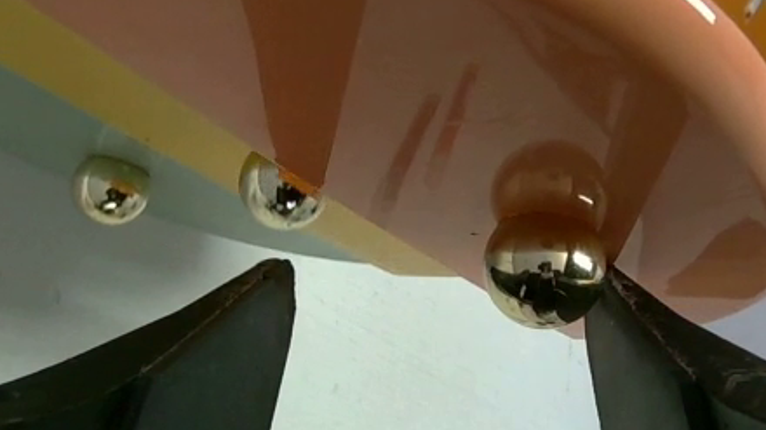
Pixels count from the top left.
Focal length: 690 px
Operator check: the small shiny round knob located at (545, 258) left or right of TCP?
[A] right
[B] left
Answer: A
